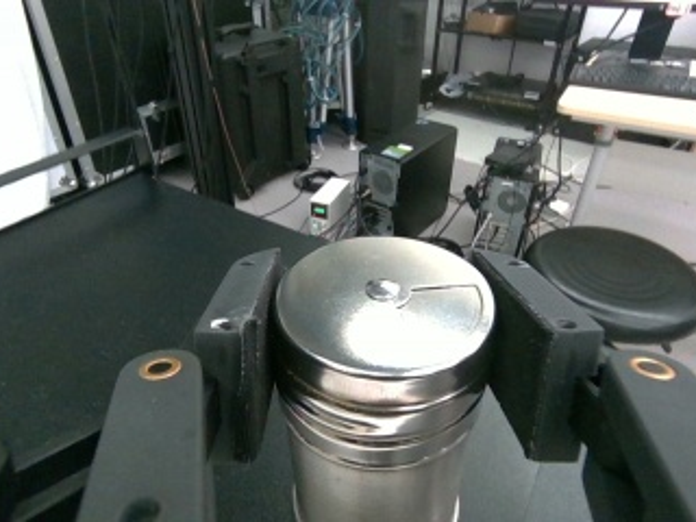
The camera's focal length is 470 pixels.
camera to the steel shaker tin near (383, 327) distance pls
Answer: Depth: 7.4 centimeters.
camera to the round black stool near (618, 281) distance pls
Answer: Depth: 88.7 centimeters.
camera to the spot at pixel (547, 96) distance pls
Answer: Depth: 246.2 centimeters.
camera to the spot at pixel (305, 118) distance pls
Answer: Depth: 206.3 centimeters.
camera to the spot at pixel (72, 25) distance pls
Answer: Depth: 153.8 centimeters.
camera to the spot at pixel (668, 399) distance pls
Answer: Depth: 6.0 centimeters.
